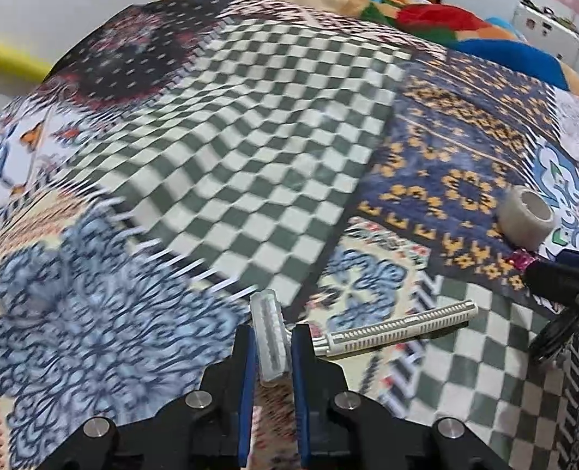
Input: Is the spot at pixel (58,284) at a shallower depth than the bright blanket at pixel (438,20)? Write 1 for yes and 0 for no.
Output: 1
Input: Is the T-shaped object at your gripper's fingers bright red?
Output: No, the T-shaped object is a pale white or silvery colour.
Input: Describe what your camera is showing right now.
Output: Dark gripper fingers are at a pale, T-shaped object with a long handle, above a patchwork-patterned cloth, with a small pale cylinder and another dark object at the right edge.
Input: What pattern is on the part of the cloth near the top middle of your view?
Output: It has a checkered pattern of dark and pale squares.
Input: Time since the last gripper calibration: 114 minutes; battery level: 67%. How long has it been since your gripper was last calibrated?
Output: 114 minutes
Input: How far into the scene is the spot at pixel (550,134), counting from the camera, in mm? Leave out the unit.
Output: 220
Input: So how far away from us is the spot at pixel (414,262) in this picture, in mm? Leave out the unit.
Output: 160
